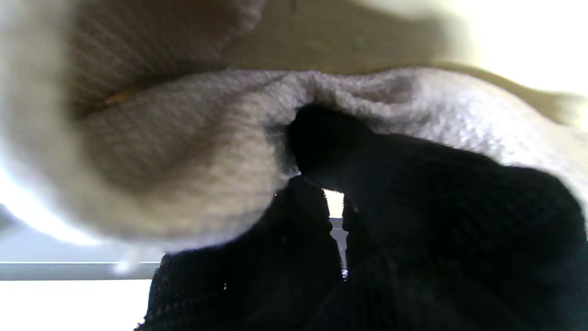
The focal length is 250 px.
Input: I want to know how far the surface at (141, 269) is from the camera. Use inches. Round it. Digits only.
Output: 17
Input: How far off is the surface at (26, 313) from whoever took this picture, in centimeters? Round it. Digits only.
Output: 36
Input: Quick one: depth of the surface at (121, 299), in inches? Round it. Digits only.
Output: 16
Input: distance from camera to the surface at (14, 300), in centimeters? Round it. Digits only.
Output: 36
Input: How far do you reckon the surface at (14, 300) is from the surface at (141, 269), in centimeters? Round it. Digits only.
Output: 17
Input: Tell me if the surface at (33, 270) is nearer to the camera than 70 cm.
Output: yes
